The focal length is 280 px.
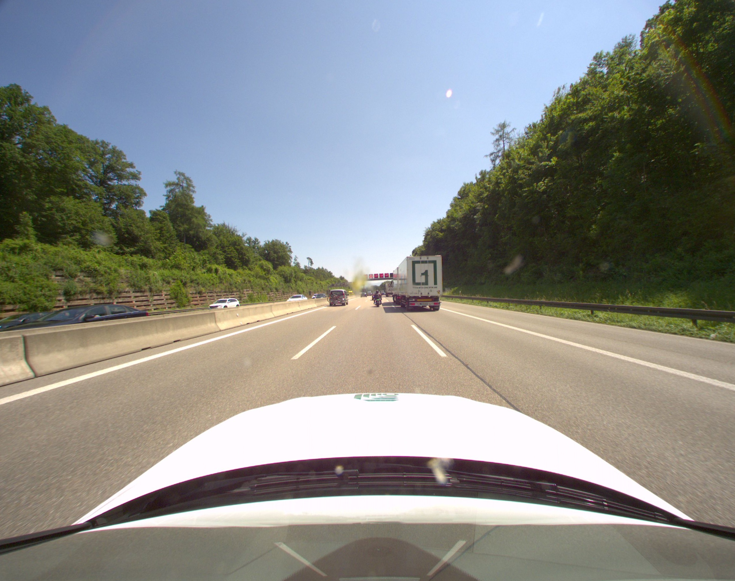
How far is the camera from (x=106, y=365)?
6081 millimetres

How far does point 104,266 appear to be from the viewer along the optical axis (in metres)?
30.9

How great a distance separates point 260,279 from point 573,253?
214ft

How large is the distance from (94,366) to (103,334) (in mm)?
1075

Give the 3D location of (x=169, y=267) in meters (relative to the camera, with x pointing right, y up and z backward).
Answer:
(-31.08, 3.21, -42.17)

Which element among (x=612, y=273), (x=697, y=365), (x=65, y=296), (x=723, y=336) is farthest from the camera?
(x=65, y=296)

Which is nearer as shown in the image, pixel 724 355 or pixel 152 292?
pixel 724 355

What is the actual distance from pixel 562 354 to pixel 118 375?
931 centimetres

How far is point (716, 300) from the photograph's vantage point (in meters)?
9.99

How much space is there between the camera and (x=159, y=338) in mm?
8277

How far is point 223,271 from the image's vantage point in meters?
55.0

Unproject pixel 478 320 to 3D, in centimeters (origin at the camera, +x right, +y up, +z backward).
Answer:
(521, -153, -1349)

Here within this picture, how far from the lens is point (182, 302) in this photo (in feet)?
134

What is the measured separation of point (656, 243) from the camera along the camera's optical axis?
16650 millimetres

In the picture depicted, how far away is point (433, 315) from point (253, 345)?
11.2 metres

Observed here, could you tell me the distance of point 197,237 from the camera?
258ft

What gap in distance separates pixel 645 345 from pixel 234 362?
32.9ft

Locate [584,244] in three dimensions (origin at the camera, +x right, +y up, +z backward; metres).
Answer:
(18.41, 3.76, -23.87)

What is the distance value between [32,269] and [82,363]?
29765 millimetres

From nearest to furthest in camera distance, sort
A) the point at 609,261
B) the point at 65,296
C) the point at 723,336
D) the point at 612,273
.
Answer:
1. the point at 723,336
2. the point at 612,273
3. the point at 609,261
4. the point at 65,296

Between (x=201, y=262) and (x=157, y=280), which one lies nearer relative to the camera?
(x=157, y=280)

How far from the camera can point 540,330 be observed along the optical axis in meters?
9.87

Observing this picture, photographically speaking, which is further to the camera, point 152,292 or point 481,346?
point 152,292
